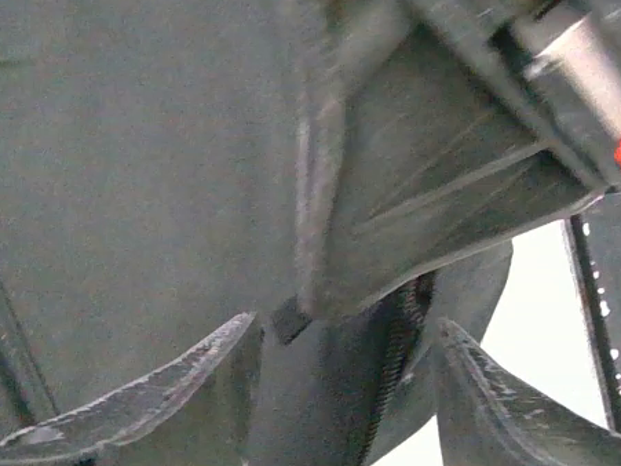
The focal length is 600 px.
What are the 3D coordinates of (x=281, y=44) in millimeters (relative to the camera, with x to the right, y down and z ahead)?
(-13, -88, 285)

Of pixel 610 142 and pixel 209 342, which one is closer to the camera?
pixel 610 142

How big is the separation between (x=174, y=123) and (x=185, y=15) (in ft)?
0.196

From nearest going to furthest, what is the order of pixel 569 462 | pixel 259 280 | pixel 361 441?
pixel 569 462
pixel 361 441
pixel 259 280

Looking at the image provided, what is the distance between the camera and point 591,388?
0.806 feet

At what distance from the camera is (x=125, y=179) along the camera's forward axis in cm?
25.8

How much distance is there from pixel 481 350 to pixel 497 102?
0.159ft

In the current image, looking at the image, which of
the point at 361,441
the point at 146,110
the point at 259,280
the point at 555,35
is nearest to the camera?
the point at 555,35

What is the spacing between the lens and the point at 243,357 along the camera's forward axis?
0.125 m

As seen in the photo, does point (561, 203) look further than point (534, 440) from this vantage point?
Yes

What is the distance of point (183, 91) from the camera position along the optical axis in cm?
27.4

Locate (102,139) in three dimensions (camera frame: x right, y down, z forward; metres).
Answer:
(-0.088, -0.039, 0.265)

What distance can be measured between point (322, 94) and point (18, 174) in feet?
0.650

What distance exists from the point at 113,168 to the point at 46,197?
0.029 m

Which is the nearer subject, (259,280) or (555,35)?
(555,35)

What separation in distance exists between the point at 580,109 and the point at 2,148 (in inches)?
9.48

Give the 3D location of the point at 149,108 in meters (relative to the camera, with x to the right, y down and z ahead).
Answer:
(-0.070, -0.054, 0.271)

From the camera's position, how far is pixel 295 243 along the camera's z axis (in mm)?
248

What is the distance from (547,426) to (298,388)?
0.149m

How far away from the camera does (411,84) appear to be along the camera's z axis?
0.111 m

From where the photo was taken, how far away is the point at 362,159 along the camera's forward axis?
12.3cm

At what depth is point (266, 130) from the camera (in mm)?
266

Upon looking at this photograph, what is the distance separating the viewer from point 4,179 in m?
0.257
